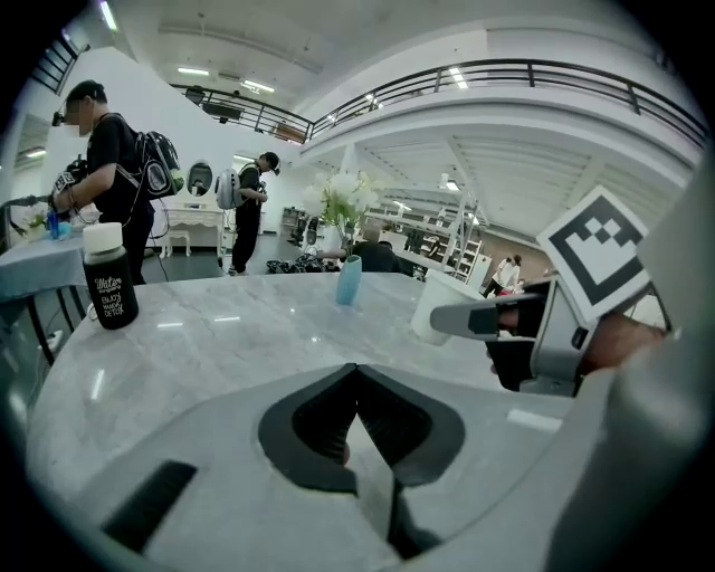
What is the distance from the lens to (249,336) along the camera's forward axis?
24.1cm

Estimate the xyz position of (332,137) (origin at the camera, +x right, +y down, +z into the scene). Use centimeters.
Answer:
(-54.1, -304.0, 292.5)

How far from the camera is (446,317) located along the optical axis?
5.60 inches

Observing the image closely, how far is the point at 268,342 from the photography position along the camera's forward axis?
0.244m

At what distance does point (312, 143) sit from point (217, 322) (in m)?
4.783

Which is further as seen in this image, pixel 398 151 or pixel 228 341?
pixel 398 151

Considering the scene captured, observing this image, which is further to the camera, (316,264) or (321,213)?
(316,264)

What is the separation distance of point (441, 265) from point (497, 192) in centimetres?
309.2

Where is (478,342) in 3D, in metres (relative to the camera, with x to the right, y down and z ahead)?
(0.335, 0.171, 0.396)

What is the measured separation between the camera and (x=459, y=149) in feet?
6.727

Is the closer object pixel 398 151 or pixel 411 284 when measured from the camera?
pixel 411 284

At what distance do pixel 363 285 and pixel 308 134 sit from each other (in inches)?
210.17

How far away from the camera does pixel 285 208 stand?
4.543m

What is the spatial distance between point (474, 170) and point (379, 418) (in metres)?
3.963

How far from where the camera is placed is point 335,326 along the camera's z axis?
335 mm

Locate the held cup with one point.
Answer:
(425,317)

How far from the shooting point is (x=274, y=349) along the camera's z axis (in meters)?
0.235

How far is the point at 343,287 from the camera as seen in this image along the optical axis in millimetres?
415
